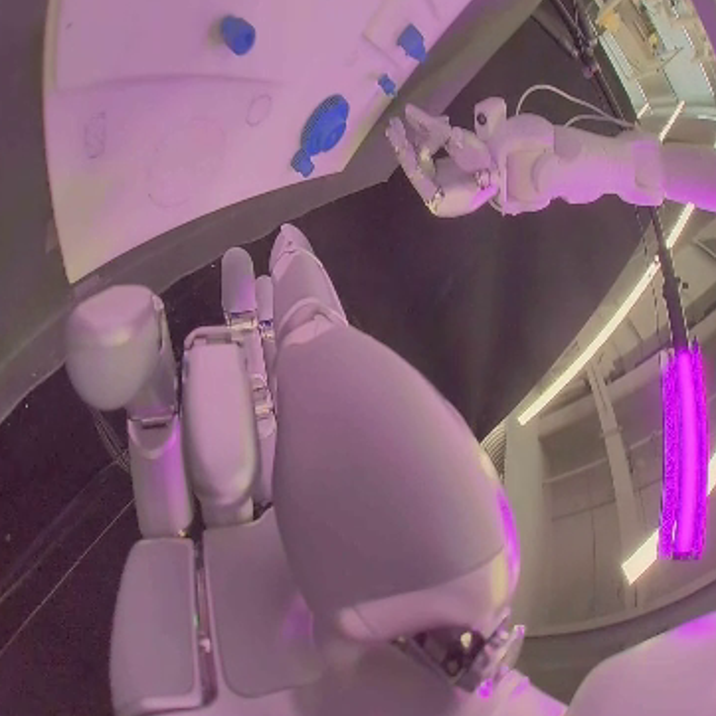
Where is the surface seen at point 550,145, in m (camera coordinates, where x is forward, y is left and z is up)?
(0.251, -0.256, 0.215)

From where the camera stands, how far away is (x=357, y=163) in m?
0.438

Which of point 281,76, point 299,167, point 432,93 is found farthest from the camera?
point 432,93

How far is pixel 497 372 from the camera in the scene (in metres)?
1.117

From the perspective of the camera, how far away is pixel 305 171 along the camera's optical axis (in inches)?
9.93

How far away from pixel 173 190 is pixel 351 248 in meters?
0.912

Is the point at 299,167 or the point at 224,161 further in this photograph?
the point at 299,167

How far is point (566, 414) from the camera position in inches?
96.30

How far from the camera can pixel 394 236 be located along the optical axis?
3.152 feet

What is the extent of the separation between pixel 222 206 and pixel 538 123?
1.287 feet

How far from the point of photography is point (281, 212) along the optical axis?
13.78 inches

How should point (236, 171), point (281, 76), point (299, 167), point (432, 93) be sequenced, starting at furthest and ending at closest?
point (432, 93), point (299, 167), point (236, 171), point (281, 76)

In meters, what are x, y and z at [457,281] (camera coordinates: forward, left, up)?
(0.981, -0.391, 0.233)

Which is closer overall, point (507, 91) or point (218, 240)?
point (218, 240)

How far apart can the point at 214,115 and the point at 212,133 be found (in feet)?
0.041

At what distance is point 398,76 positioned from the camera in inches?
10.20

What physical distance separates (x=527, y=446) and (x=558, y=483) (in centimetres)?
85.0

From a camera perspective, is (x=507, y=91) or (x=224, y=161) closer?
(x=224, y=161)

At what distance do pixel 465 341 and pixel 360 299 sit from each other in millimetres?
470

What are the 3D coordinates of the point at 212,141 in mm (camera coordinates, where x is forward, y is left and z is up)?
(142, 99, 119)

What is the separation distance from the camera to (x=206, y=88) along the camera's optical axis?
10.4cm

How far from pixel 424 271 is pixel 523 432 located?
205.3 cm

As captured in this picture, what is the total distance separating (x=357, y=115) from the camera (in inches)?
10.85
